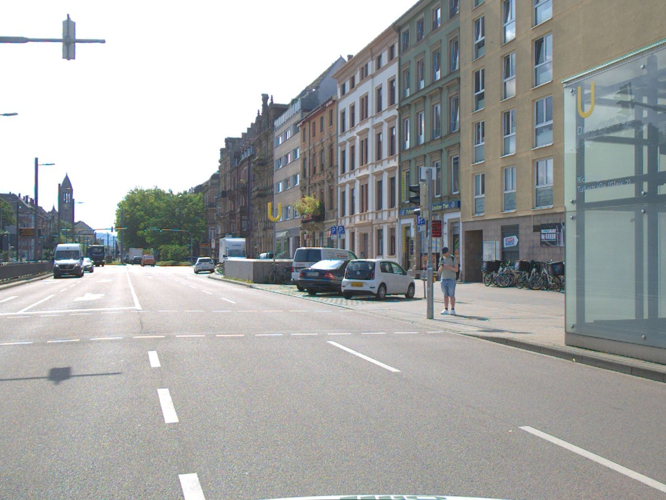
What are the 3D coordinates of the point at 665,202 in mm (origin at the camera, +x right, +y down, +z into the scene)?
(4644, -635, 9229)

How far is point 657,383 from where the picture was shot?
8.16m

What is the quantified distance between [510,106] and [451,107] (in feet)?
24.5

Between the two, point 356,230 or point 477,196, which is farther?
point 356,230

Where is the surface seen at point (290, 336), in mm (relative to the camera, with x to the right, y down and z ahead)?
(-789, 1527, 12600)

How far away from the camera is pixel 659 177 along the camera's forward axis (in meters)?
9.34

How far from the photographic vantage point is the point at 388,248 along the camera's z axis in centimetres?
4959

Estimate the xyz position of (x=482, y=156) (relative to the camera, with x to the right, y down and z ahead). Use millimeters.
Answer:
(8082, -4813, 36140)

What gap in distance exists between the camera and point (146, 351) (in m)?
10.4

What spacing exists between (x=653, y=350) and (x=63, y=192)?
239ft

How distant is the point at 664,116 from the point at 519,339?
4388 mm

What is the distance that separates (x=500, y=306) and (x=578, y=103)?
37.5 feet

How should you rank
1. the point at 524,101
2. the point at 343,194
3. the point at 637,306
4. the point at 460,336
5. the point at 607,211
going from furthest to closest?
the point at 343,194, the point at 524,101, the point at 460,336, the point at 607,211, the point at 637,306

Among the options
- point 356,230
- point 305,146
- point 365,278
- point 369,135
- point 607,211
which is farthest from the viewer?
point 305,146

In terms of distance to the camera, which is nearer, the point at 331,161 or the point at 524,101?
the point at 524,101

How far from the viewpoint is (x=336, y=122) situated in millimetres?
61363

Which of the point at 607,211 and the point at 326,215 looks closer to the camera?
the point at 607,211

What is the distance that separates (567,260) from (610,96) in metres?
2.62

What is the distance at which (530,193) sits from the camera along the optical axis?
32.1 metres

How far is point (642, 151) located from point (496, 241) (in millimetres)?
25583

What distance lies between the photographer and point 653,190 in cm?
944

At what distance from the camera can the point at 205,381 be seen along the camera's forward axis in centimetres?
804

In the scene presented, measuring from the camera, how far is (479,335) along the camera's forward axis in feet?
42.8
